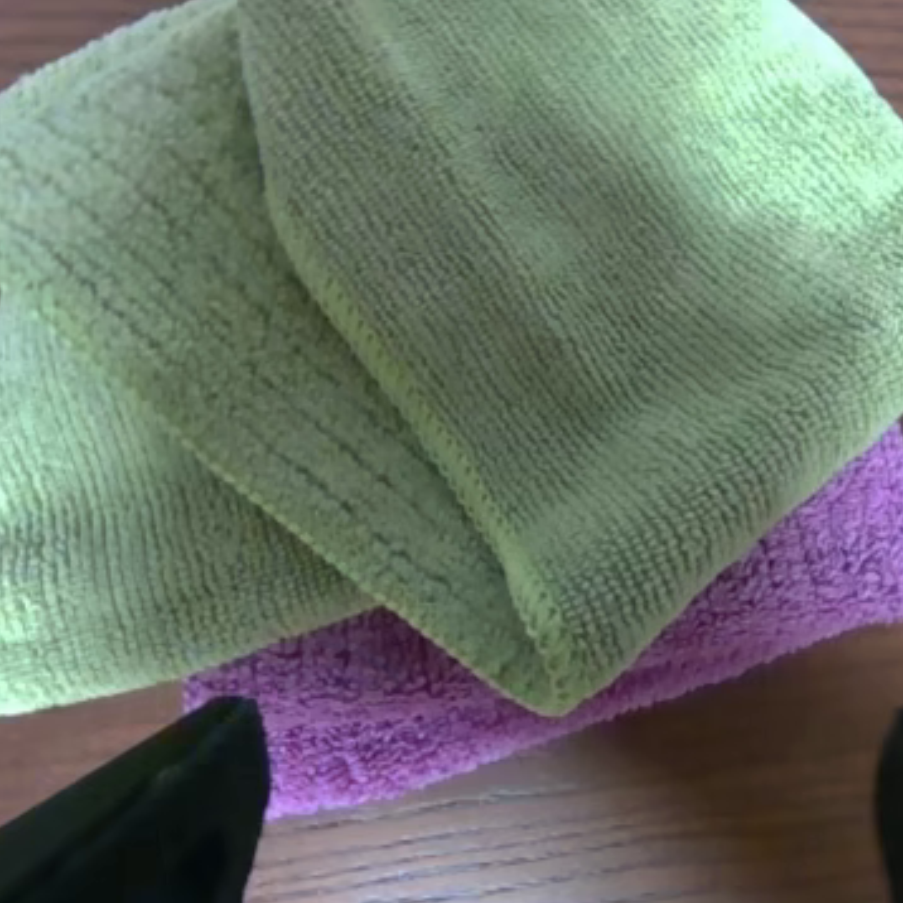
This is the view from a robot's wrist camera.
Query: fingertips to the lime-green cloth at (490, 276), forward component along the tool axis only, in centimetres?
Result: 6.2
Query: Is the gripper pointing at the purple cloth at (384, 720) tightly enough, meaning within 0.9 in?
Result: no
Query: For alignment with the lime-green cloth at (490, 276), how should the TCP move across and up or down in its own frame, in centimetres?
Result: 1.2 left and 3.9 up
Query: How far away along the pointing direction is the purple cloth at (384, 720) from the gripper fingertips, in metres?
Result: 0.044
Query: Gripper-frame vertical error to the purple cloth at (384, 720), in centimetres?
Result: 4.0 down
